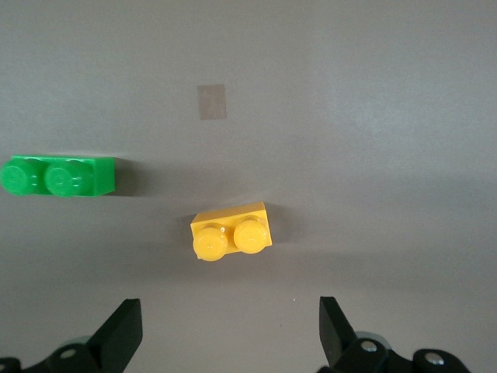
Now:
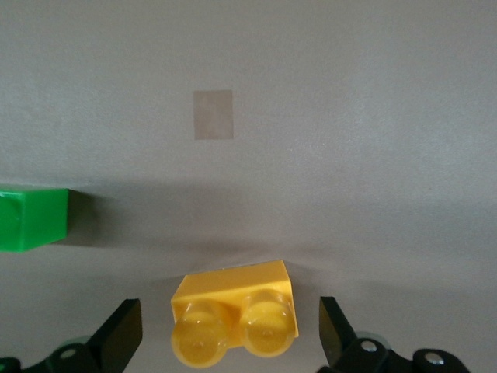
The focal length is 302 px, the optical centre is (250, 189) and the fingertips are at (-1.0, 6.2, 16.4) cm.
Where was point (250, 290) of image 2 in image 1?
[240, 216]
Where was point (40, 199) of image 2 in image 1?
[101, 163]
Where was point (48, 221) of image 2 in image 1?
[105, 178]
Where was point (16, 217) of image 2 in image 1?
[91, 175]
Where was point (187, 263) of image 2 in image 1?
[198, 204]
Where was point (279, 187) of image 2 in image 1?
[259, 152]
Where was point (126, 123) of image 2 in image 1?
[151, 110]
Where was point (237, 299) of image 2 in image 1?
[232, 221]
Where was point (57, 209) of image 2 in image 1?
[109, 170]
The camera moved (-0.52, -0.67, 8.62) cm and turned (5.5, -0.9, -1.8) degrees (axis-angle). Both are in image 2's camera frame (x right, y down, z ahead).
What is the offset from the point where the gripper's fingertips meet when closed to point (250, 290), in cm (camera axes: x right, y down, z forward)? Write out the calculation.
Match in image 1: (240, 216)
Lens distortion: small
With the camera's turn undone = (240, 216) rotated by (-5.5, 0.9, 1.8) degrees = (243, 245)
Shift in y = 245 - 290 = -45 px
Pixels from centre = 245 - 189 = 56 px
Depth = (focal length · move down - pixels from centre · move ahead) / shift = (302 · (-0.67) - 56 · 8.62) / (-45) = (-202.34 - 482.72) / (-45) = -685.06 / (-45) = 15.2 cm
Right of the camera = (x - centre x) · depth / focal length = (250 - 250) · 15.2 / 302 = 0.0 cm
Down from the camera = (y - centre y) · depth / focal length = (290 - 189) · 15.2 / 302 = 5.1 cm
Offset = (right, down, depth) - fingertips = (0.0, 5.1, 15.2) - (-1.0, 6.2, 16.4) = (1.0, -1.1, -1.2) cm
Would closing now pinch that exact spot? maybe
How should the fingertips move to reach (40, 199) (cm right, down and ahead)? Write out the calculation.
Match in image 1: (101, 163)
Lens distortion: small
With the camera's turn undone = (101, 163) rotated by (-5.5, 0.9, 1.8) degrees = (108, 188)
Shift in x = 108 - 40 = 68 px
Pixels from centre = 108 - 250 = -142 px
Depth = (focal length · move right - pixels from centre · move ahead) / shift = (302 · (-0.52) - (-142) · 8.62) / 68 = (-157.04 - (-1224.04)) / 68 = 1067 / 68 = 15.7 cm
Right of the camera ≈ -11.1 cm
Down from the camera ≈ 0.5 cm
Offset = (right, down, depth) - fingertips = (-11.1, 0.5, 15.7) - (-1.0, 6.2, 16.4) = (-10.1, -5.7, -0.7) cm
Would closing now pinch that exact spot? no
